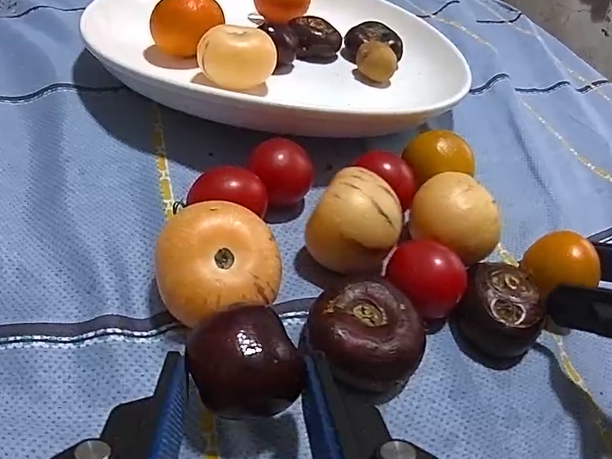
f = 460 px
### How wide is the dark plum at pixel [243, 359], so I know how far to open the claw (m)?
0.028

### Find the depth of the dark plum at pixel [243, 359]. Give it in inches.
4.4

